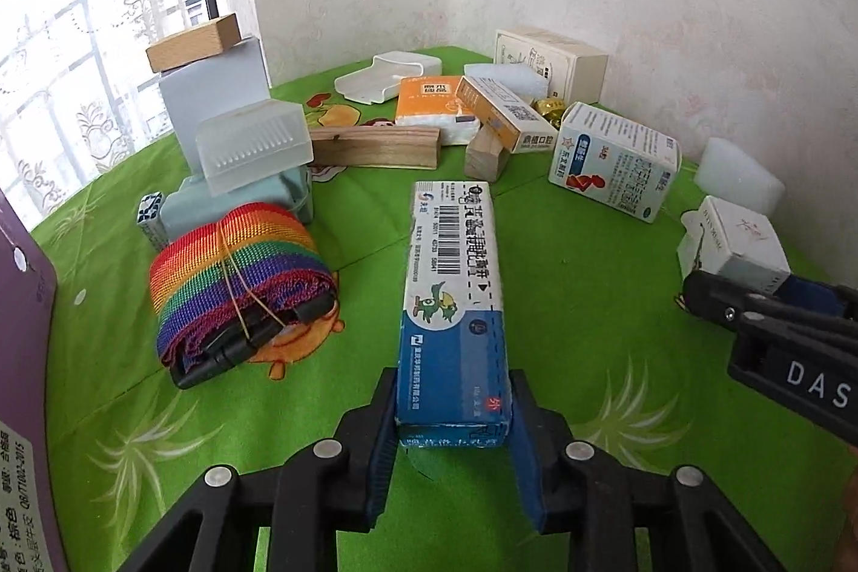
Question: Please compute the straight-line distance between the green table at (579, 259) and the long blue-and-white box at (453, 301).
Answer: 79 mm.

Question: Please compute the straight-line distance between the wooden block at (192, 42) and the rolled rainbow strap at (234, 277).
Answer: 144 mm.

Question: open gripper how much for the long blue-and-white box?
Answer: 32 mm.

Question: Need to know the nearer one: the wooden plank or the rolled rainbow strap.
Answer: The rolled rainbow strap.

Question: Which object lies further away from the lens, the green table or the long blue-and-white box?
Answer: The green table.

